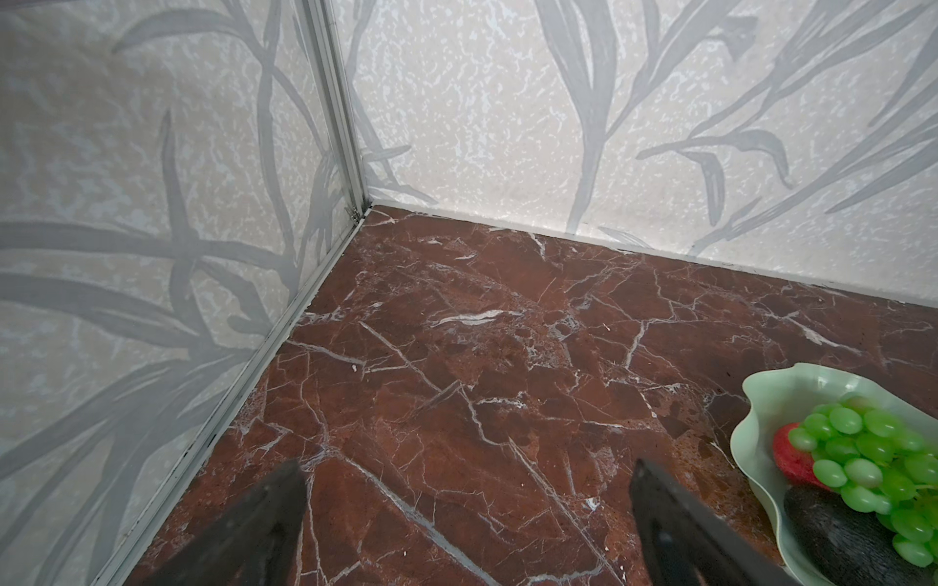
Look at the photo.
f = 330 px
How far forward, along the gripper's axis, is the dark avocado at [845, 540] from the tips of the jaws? 84mm
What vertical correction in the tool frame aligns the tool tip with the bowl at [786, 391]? down: 148mm
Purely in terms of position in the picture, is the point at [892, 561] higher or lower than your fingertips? lower
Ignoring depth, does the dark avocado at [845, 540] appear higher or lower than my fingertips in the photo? lower
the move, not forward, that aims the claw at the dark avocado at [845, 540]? right: 301mm; down: 193mm
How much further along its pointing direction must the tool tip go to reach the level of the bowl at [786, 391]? 191mm
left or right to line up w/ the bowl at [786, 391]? right
